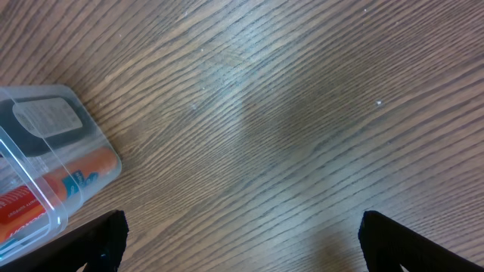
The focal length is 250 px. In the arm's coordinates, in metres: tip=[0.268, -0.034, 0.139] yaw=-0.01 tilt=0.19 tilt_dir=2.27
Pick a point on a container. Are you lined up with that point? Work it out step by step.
Container: at (61, 162)
Going straight down, the gripper lands at: (259, 128)
Error right in the image ≈ -0.157 m
Error up in the image ≈ -0.018 m
Image right, in the arm's axes = (cos(yaw), sin(yaw)) = (cos(-0.01), sin(-0.01)) = (1.000, -0.010)
Image up, in the arm's axes = (-sin(yaw), cos(yaw)) = (0.010, 1.000)
Move = error right × image right + error up × image up = -0.157 × (1.000, -0.010) + (-0.018) × (0.010, 1.000) = (-0.157, -0.016) m
Target = tip + move = (0.268, -0.034) + (-0.157, -0.016) = (0.111, -0.050) m
Distance to move = √((-0.157)² + (-0.016)²) = 0.158 m
Lined up (within 0.02 m)? 0.158 ≥ 0.02, so no
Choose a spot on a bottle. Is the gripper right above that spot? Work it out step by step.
Bottle: at (44, 117)
Going straight down, the gripper lands at: (259, 128)
Error right in the image ≈ -0.182 m
Error up in the image ≈ 0.016 m
Image right, in the arm's axes = (cos(yaw), sin(yaw)) = (cos(-0.01), sin(-0.01)) = (1.000, -0.010)
Image up, in the arm's axes = (-sin(yaw), cos(yaw)) = (0.010, 1.000)
Move = error right × image right + error up × image up = -0.182 × (1.000, -0.010) + 0.016 × (0.010, 1.000) = (-0.182, 0.018) m
Target = tip + move = (0.268, -0.034) + (-0.182, 0.018) = (0.086, -0.016) m
Distance to move = √((-0.182)² + 0.018²) = 0.183 m
Lined up (within 0.02 m)? 0.183 ≥ 0.02, so no
